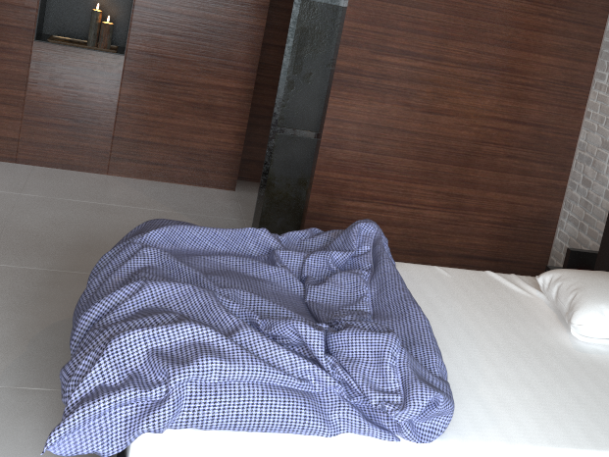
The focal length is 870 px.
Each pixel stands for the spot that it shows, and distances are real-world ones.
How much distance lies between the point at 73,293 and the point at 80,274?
230mm

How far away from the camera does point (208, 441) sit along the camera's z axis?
228cm

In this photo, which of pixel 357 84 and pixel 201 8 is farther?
pixel 201 8

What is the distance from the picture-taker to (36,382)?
10.6 feet

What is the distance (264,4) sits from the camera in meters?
5.58

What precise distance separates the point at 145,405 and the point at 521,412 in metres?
1.14

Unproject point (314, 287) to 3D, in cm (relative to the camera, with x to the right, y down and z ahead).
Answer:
(4, 20, 304)

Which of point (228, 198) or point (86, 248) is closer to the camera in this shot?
point (86, 248)

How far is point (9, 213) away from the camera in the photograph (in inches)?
189

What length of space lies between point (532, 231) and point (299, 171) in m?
1.43

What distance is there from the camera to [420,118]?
4724 millimetres

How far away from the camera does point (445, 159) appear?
190 inches

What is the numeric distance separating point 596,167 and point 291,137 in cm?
170

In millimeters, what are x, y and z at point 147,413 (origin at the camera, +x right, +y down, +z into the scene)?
(-375, 440, 2217)

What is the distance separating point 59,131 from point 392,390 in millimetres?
3870

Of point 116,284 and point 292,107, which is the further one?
point 292,107

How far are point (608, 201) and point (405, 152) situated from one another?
113 cm

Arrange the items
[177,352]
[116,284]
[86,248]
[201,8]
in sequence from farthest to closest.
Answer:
1. [201,8]
2. [86,248]
3. [116,284]
4. [177,352]

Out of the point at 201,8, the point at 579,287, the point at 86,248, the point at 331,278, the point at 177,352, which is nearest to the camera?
the point at 177,352

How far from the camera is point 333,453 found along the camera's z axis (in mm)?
2355

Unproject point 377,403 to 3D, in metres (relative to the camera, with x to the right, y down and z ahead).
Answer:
(0.19, 0.46, 2.36)

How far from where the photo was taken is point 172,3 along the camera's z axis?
5486mm

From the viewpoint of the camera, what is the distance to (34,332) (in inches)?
141
